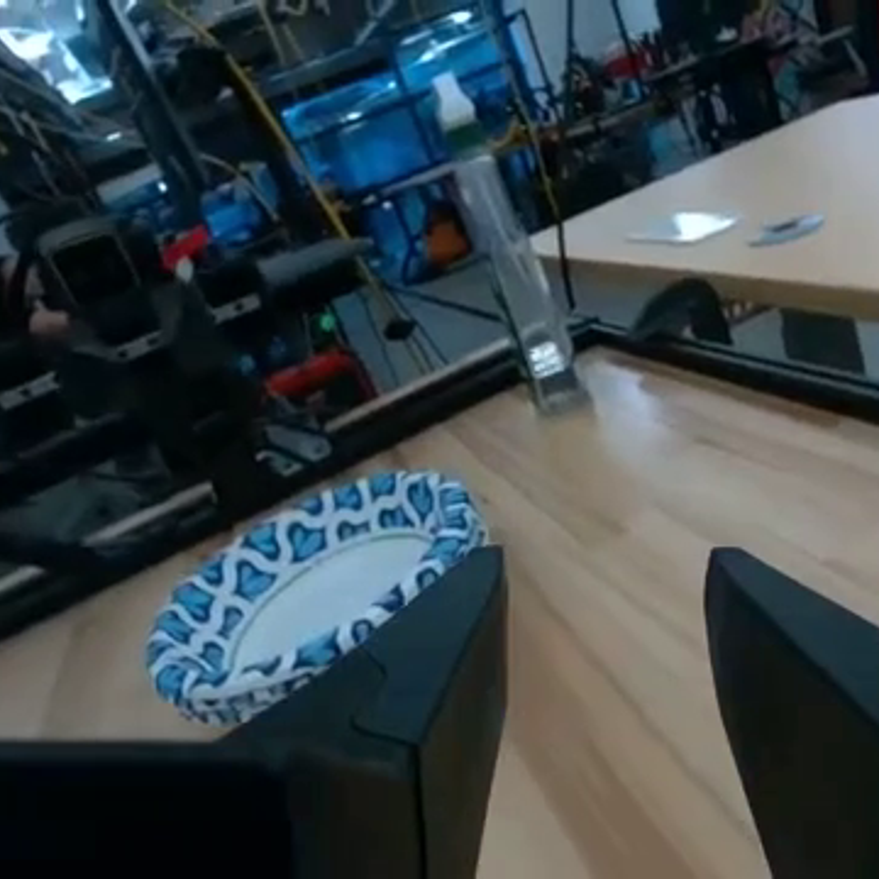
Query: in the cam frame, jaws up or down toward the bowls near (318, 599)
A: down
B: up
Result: A
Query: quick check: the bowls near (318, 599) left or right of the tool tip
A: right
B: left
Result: B
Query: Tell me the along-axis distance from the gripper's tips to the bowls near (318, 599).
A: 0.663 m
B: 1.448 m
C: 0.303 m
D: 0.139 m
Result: C
